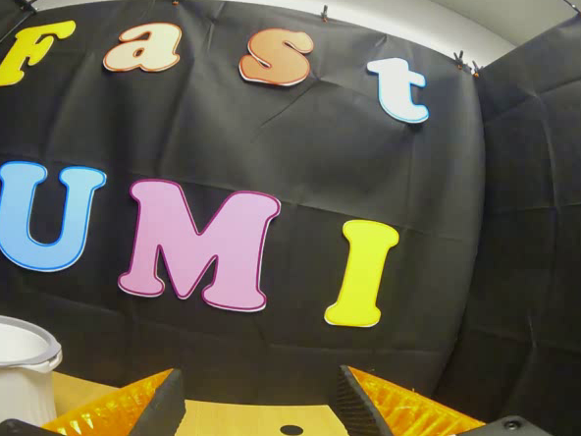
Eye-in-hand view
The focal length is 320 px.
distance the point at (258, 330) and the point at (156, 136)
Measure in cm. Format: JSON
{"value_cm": 55.9}
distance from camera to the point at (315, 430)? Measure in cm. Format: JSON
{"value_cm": 56.2}
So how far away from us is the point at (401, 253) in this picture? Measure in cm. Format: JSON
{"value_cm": 78.2}
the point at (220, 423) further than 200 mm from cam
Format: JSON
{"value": true}
